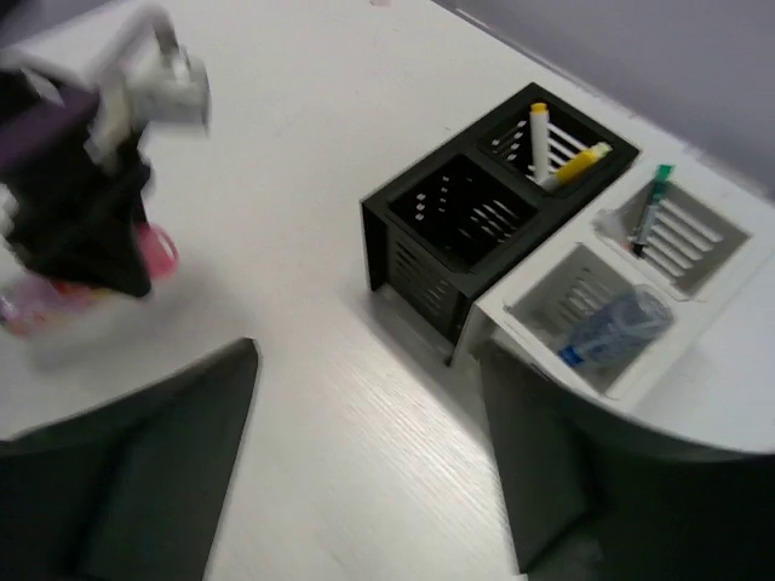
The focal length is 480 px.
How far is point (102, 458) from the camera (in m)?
0.07
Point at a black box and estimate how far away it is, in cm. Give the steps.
Position in the image: (466, 212)
Opposite edges: (393, 287), (572, 107)
Size in the image = sqrt((572 - 393)**2 + (287 - 107)**2) = 254 px
True size ~ 20.6 cm
Distance = focal length * true size / size in the image = 480 * 20.6 / 254 = 38.9 cm
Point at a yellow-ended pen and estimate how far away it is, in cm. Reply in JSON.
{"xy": [590, 156], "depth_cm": 35.2}
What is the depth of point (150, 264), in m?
0.35
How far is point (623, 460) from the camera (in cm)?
6.2
